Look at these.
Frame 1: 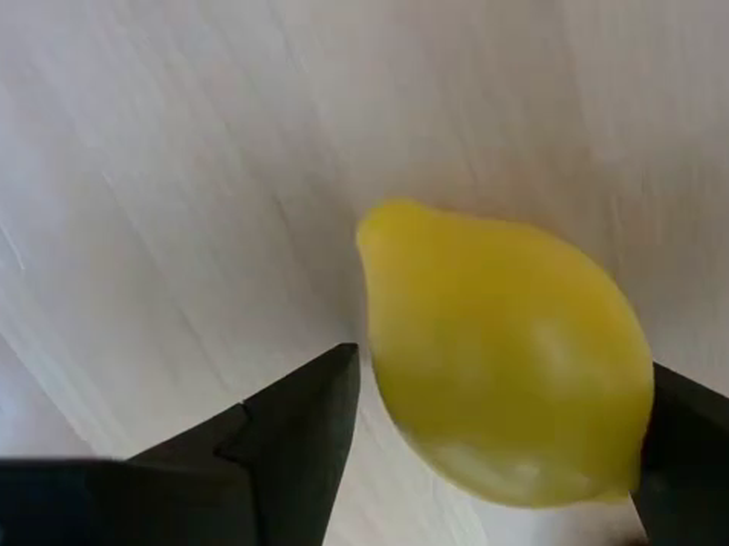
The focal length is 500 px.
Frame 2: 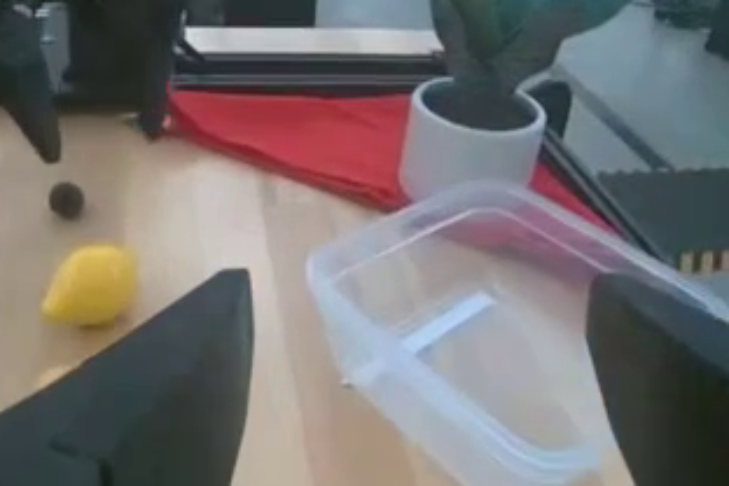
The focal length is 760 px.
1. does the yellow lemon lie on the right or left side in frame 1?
right
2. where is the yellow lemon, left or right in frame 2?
left
